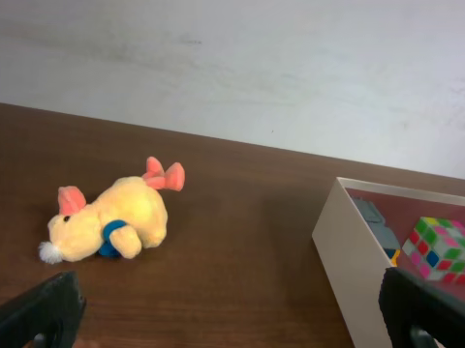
How far do the fingertips need to slide left or right to match up with the multicoloured puzzle cube?
A) left 243 mm
B) right 243 mm
B
In the approach direction, what's the distance between the fingertips and the multicoloured puzzle cube?
A) 129 mm
B) 350 mm
C) 213 mm
D) 79 mm
C
